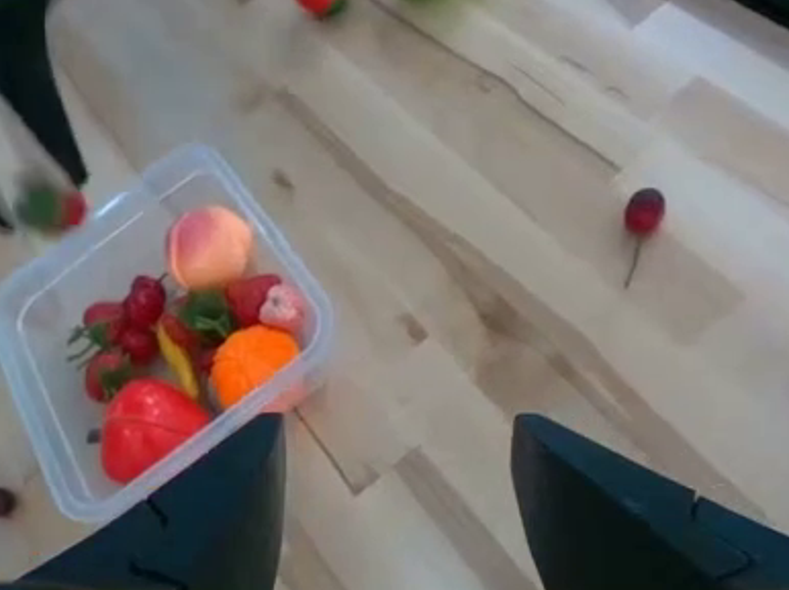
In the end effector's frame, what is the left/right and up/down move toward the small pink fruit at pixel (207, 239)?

97 mm to the left, then 32 mm down

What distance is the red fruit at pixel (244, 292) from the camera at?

383 mm

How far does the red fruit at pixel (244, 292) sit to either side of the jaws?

74 mm to the left

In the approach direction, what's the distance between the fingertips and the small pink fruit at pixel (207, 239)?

288 mm

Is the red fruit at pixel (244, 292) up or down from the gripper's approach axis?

down

